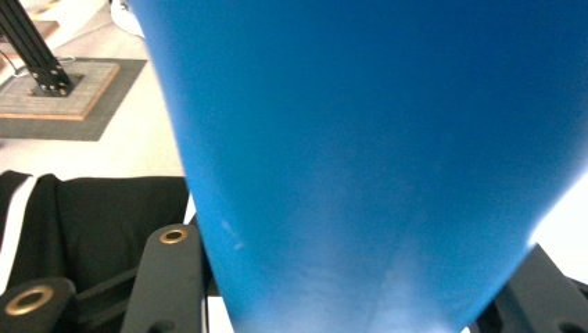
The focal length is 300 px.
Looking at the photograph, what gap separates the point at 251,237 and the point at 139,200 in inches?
15.00

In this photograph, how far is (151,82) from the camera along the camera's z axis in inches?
56.61

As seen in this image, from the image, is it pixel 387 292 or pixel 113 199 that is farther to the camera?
pixel 113 199

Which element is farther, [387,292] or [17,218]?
[17,218]

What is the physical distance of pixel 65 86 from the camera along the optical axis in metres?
1.324

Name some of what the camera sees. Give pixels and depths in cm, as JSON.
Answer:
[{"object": "bottle", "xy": [359, 139], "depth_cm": 4.1}]

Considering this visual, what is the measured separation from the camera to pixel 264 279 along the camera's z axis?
2.53 inches

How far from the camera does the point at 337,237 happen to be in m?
0.053

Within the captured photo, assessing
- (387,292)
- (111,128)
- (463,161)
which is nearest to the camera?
(463,161)

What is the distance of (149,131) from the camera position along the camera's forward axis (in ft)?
4.029

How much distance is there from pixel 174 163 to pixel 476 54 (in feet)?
3.859

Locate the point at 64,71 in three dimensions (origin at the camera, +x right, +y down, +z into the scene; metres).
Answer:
(-1.020, -0.422, 1.332)

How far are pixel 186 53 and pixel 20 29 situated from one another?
1541 millimetres

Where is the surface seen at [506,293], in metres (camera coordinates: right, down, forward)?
(0.047, 0.028, 0.066)

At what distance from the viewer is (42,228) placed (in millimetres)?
324

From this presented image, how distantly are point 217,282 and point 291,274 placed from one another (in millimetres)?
27

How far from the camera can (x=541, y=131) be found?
0.130ft

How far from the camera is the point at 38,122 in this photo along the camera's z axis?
4.045 ft
